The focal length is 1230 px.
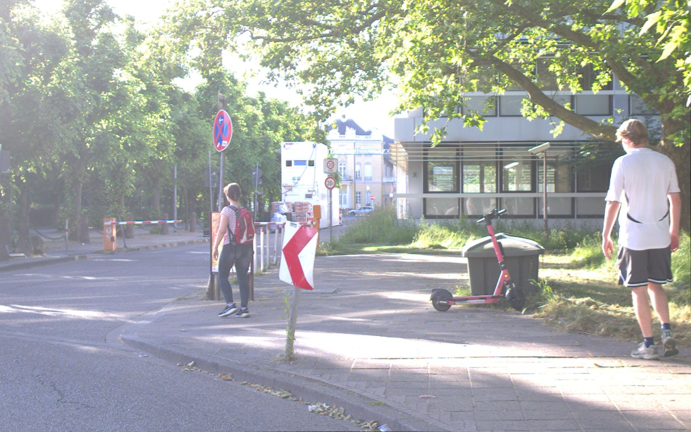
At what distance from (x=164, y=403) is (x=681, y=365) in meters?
4.11

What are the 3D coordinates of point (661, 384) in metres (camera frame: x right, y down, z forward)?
(2.30, 1.24, 8.90)

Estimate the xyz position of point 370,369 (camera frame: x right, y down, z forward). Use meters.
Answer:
(0.21, 1.24, 9.75)

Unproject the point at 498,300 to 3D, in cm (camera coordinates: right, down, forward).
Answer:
(187, 106, 1486)

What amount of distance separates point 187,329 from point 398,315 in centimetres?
269

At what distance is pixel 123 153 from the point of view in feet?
148

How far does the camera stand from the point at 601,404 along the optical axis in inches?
320

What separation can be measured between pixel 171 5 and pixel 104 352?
1781cm

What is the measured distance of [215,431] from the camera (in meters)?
8.09

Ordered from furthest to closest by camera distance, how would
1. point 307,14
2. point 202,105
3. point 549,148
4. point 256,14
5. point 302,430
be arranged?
point 202,105 → point 549,148 → point 307,14 → point 256,14 → point 302,430

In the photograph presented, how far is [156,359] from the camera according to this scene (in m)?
11.5

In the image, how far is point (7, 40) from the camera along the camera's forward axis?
110 feet

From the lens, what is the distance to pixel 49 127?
128ft

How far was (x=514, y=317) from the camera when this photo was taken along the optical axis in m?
14.5

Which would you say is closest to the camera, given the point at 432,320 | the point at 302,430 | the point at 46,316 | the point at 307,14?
the point at 302,430

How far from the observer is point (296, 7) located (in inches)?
1000

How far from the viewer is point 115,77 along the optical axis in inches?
1786

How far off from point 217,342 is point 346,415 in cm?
379

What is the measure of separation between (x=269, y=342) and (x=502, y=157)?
34.3 meters

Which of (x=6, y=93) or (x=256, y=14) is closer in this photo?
(x=256, y=14)

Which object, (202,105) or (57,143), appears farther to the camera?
(202,105)

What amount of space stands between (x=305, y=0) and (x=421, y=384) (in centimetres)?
1758

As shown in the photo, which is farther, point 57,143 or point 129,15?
point 129,15
